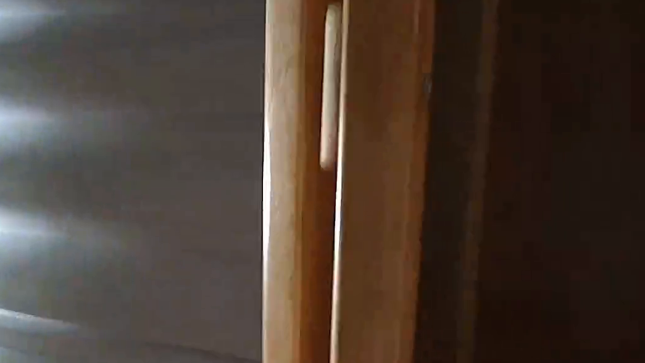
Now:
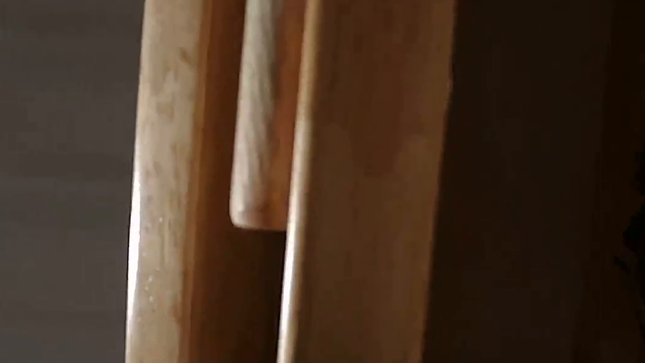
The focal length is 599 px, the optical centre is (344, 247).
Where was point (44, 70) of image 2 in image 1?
[201, 37]
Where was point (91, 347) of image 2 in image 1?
[251, 283]
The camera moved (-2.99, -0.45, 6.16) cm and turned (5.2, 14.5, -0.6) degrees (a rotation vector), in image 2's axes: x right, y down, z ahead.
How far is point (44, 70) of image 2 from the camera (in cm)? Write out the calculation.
Same point in image 1: (201, 37)
Lens distortion: too large to triangulate
Estimated depth ≈ 93.7 cm
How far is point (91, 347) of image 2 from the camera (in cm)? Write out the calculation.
Same point in image 1: (251, 283)
Lens distortion: small
Without the rotation = (251, 283) rotated by (-5.2, -14.5, 0.6) degrees = (83, 341)
Shift in x = 83 - 91 = -8 px, too small to triangulate
Estimated depth ≈ 97.9 cm
